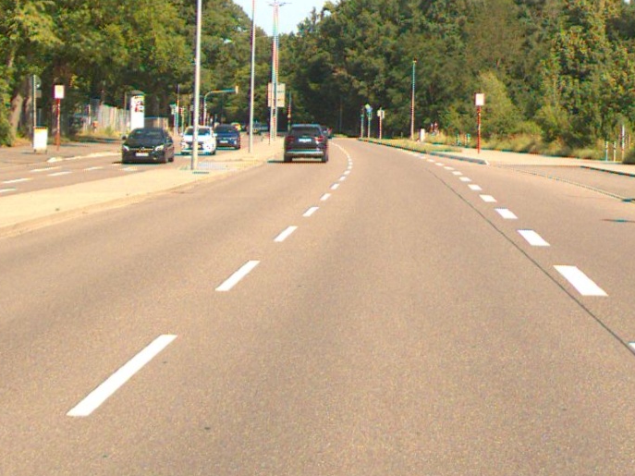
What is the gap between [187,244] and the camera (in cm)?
1929

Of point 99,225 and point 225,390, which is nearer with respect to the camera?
point 225,390

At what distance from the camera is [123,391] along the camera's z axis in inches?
350

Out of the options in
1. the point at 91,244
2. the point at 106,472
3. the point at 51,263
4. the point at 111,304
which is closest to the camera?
the point at 106,472

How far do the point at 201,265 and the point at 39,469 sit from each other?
9.63 m

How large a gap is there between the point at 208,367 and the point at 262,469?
113 inches

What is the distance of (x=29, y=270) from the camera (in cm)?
1599

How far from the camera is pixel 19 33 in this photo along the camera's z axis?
78582mm

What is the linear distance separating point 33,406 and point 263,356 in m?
2.23

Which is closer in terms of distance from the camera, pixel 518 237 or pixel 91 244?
pixel 91 244

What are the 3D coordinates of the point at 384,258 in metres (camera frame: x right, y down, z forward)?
(0.78, 0.23, 17.49)

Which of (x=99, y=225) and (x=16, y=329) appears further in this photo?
(x=99, y=225)

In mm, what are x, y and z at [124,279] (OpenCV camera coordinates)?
(-1878, 383, 15005)

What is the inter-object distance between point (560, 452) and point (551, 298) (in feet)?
21.0

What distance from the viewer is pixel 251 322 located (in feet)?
39.0

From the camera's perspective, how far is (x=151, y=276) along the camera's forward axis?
1532cm

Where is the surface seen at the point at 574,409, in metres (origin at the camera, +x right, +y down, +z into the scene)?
(1.41, 0.90, 8.20)

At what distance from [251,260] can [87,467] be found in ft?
34.2

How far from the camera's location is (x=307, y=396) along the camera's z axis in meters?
8.62

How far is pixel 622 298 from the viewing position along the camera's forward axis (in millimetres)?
13531

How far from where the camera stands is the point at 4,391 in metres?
8.85

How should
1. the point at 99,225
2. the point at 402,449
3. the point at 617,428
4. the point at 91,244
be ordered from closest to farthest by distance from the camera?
the point at 402,449, the point at 617,428, the point at 91,244, the point at 99,225

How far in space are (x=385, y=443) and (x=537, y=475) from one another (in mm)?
887
